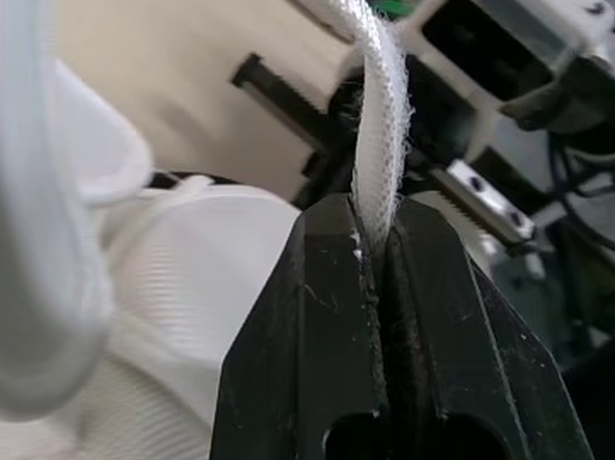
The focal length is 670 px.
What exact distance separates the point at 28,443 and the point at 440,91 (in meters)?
0.184

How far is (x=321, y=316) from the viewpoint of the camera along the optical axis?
2.60 inches

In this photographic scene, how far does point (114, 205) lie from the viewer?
0.174 meters

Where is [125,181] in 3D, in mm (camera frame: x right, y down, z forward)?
(-49, -13, 181)

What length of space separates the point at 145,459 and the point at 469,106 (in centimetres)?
18.3

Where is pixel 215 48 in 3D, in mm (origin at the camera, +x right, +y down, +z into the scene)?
(-43, -85, 308)

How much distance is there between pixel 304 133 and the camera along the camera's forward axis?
0.841ft

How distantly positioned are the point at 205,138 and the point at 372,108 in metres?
0.195

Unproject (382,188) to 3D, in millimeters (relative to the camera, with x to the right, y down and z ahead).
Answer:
(9, -5, 82)

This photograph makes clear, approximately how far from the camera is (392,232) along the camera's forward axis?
80 millimetres

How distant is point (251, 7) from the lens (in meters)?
0.355

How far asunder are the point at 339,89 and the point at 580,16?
89mm

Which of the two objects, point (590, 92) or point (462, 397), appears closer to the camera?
point (462, 397)

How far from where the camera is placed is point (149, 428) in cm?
11.3

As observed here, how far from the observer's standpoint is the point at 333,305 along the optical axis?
0.067 meters

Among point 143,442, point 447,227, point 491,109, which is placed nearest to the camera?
point 447,227

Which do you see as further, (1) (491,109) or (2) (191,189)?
(1) (491,109)

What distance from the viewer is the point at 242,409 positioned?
0.204ft

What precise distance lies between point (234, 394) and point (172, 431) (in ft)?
0.182

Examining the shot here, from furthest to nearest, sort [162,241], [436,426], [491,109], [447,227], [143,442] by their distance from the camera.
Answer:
[491,109]
[162,241]
[143,442]
[447,227]
[436,426]

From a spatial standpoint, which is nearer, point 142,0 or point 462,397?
point 462,397

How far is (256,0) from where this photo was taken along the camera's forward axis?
36.1 centimetres

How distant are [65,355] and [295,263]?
5.8 cm
